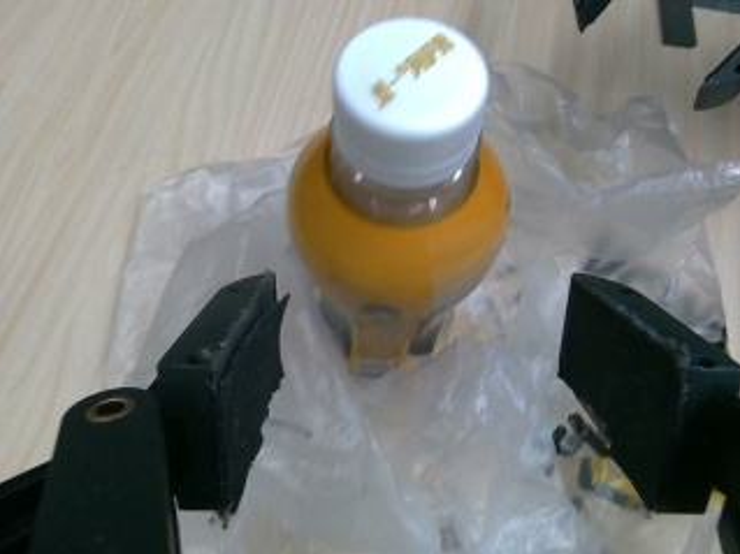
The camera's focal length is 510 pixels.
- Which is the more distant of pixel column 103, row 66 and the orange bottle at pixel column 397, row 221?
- Pixel column 103, row 66.
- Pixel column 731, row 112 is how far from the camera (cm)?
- 29.9 centimetres.
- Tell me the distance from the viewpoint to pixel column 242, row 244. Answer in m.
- 0.177 metres.
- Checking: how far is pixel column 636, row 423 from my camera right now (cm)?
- 7.8 centimetres.
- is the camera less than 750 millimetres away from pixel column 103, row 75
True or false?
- True.
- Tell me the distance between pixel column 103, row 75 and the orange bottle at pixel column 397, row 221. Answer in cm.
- 28.3 centimetres.
